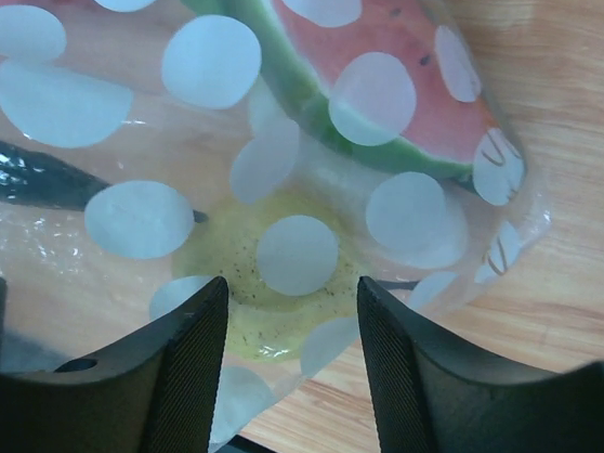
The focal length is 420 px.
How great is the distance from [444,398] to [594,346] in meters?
0.20

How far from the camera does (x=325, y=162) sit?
0.461 feet

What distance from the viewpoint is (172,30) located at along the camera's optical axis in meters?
0.13

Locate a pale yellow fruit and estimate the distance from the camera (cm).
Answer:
(263, 297), 14.1 cm

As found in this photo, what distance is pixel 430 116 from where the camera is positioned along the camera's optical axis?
14.5 centimetres

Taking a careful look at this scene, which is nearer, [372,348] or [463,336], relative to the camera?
[372,348]

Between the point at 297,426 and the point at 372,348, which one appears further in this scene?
the point at 297,426

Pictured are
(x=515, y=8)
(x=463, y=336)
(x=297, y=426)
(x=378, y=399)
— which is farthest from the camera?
(x=297, y=426)

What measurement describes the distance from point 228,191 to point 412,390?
0.273 ft

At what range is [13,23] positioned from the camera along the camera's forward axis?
0.14 m

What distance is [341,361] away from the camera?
0.26m

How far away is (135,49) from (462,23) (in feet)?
0.49

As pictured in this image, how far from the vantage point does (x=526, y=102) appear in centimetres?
19.6

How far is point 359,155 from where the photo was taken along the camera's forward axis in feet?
0.46

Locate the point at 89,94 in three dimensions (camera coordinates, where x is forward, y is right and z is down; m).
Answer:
(0.128, -0.066, -0.041)

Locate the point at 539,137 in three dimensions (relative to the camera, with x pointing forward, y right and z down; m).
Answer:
(0.198, 0.112, -0.042)

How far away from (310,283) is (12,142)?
0.10 meters

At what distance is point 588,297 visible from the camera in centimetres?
20.6
